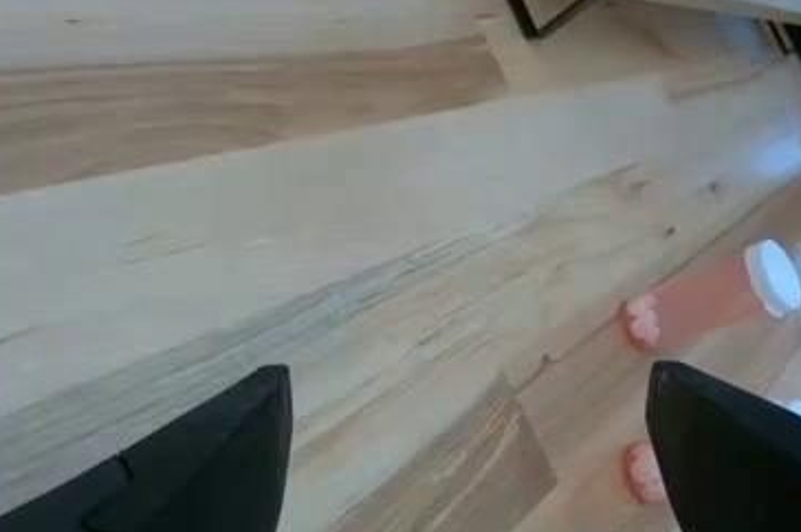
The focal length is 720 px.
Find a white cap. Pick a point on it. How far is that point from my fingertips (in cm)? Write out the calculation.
Where the fingertips would meet: pixel (471, 398), depth ≈ 11.0 cm
White cap: pixel (777, 286), depth ≈ 25.2 cm
Forward = object depth - fingertip depth = 25.2 - 11.0 = 14.2 cm
Right of the fingertips ≈ 12.3 cm
Down from the fingertips ≈ -1.4 cm
Distance = √(forward² + right² + down²) = √(14.2² + 12.3² + (-1.4)²) = 18.8 cm
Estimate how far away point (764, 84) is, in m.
0.548
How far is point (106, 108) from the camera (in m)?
0.176
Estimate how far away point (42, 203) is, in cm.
15.7
